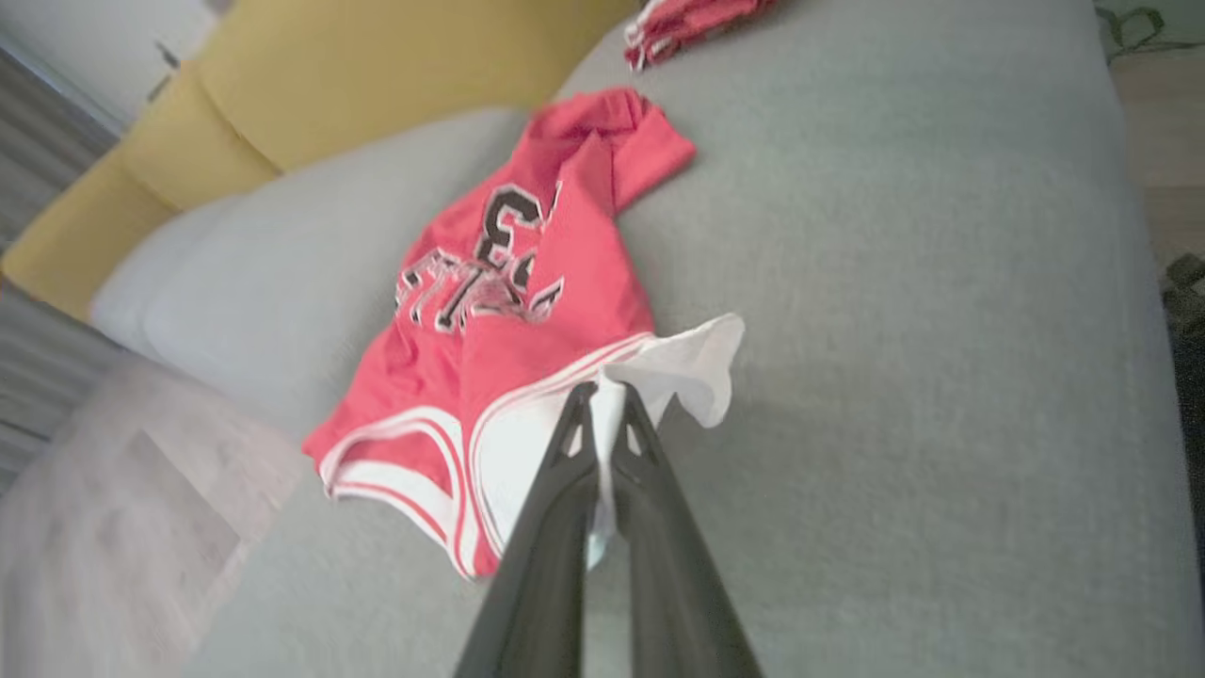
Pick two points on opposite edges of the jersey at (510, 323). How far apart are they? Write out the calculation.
True size ≈ 33.4 cm
Endpoints: (389, 503), (656, 107)
Size in pixels = √((656 − 389)² + (503 − 107)²) = 478 px
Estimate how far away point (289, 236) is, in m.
0.75
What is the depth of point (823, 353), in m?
0.21
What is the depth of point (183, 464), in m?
1.32
